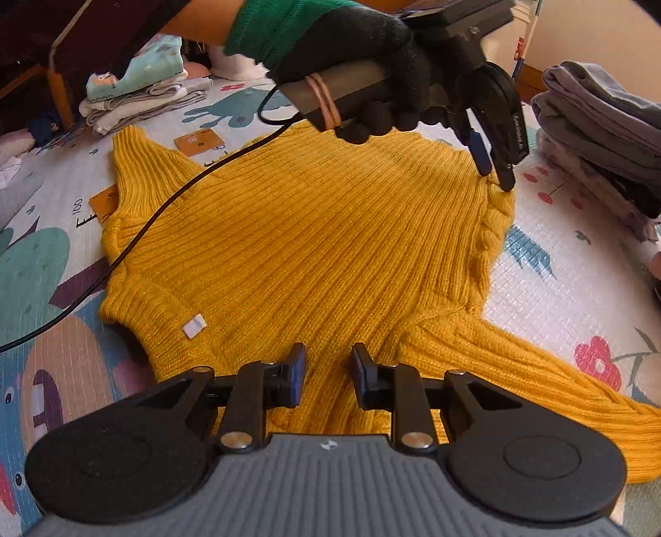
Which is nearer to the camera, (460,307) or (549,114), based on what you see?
(460,307)

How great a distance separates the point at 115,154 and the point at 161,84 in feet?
0.663

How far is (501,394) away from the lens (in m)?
0.069

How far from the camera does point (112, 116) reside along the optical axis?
41.2 centimetres

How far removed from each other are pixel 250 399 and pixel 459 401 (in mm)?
55

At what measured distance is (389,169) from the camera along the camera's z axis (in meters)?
0.291

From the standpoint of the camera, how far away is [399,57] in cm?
14.4

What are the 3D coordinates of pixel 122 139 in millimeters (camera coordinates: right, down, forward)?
(-313, -215, 361)

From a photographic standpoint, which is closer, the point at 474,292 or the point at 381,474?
the point at 381,474

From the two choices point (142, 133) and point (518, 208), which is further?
point (142, 133)

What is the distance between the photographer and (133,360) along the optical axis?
169 mm

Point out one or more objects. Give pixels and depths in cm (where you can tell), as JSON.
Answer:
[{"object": "yellow ribbed sweater", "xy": [310, 231], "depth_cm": 22.7}, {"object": "black cable", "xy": [160, 209]}]

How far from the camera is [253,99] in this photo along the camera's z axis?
489 mm

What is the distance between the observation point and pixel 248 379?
0.084 metres

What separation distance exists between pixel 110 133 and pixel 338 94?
555 mm

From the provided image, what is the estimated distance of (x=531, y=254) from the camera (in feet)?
0.780

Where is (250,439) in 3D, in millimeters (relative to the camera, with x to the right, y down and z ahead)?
(-16, 33, 56)

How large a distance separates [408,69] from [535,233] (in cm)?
21.2
